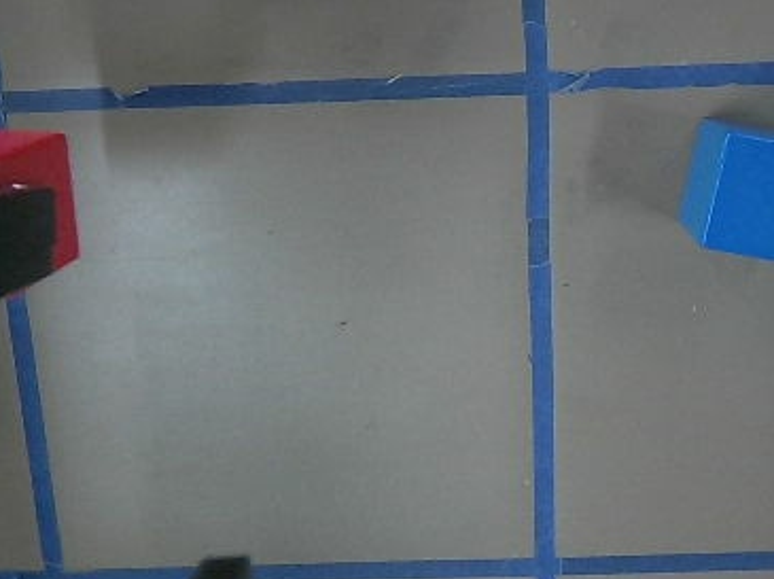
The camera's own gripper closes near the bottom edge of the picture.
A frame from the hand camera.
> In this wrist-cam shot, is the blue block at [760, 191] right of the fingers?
yes
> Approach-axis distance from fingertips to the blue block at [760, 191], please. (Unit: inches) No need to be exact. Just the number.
10
